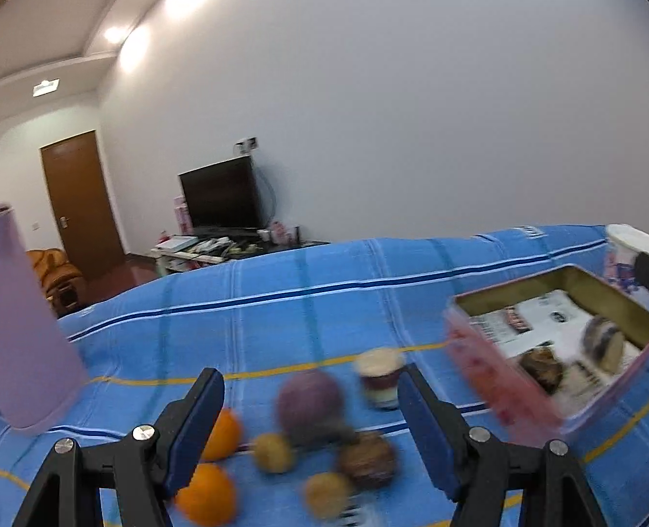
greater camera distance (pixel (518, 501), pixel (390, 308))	Pixel (390, 308).
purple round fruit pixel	(309, 404)
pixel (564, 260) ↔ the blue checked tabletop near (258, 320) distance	38.6cm.
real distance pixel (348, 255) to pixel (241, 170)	152.5cm.
